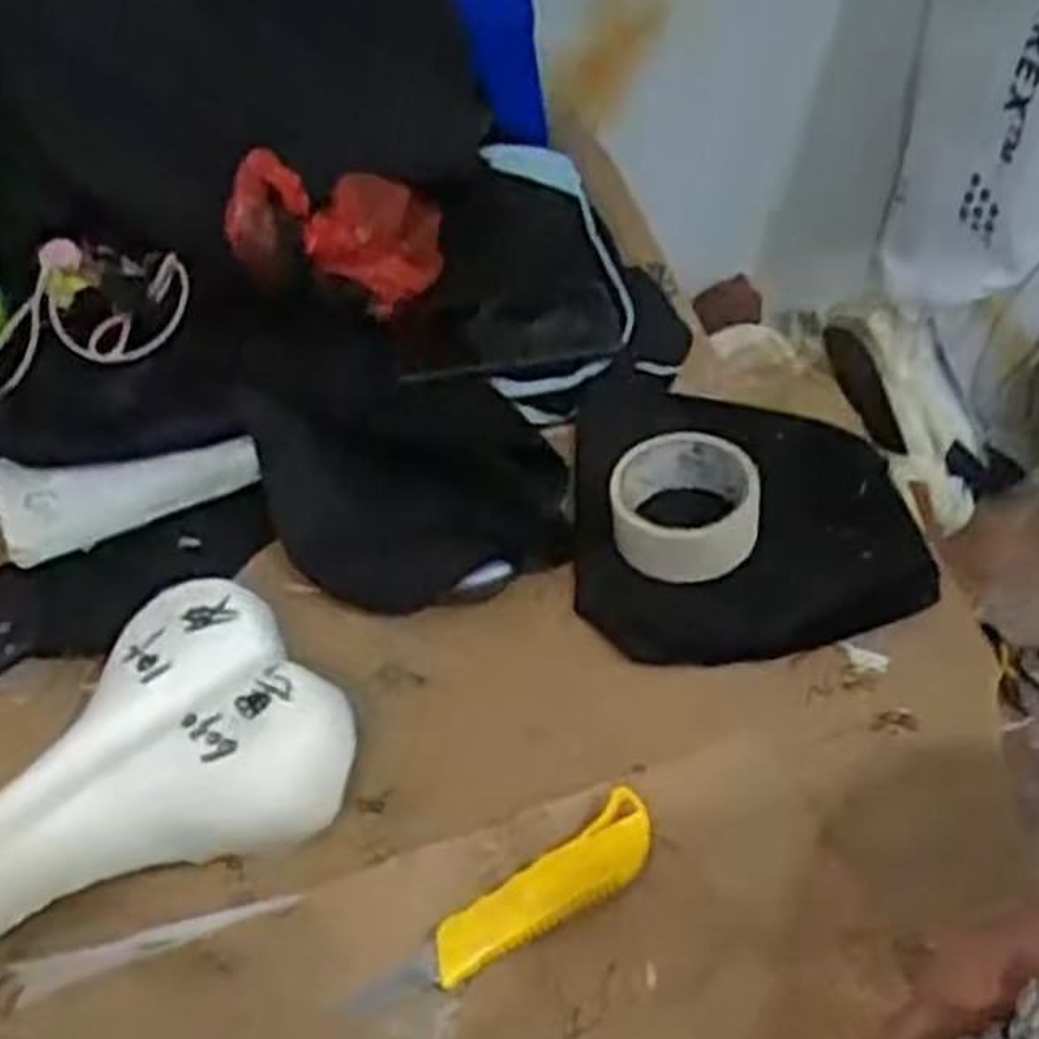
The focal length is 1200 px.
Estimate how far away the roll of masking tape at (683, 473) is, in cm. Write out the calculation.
Edge pixels: (685, 431), (685, 584)
True size parallel to the image plane ≈ 9.7 cm
Size in the image = 584 − 431 = 153 px
Distance = focal length × true size / size in the image = 1200 × 9.7 / 153 = 76.1 cm
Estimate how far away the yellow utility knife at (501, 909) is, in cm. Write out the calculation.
Edge pixels: (365, 1014), (645, 800)
True size parallel to the image plane ≈ 17.8 cm
Size in the image = √((645 − 365)² + (1014 − 800)²) = 352 px
Distance = focal length × true size / size in the image = 1200 × 17.8 / 352 = 60.7 cm
